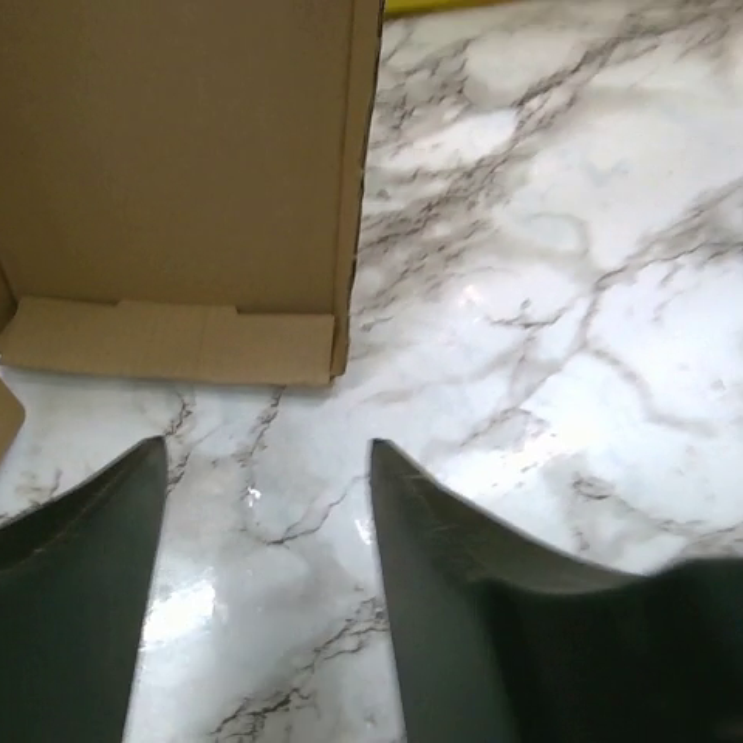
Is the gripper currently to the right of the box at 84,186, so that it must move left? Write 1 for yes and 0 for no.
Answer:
1
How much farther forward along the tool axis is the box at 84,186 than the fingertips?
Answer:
It's 9.7 cm.
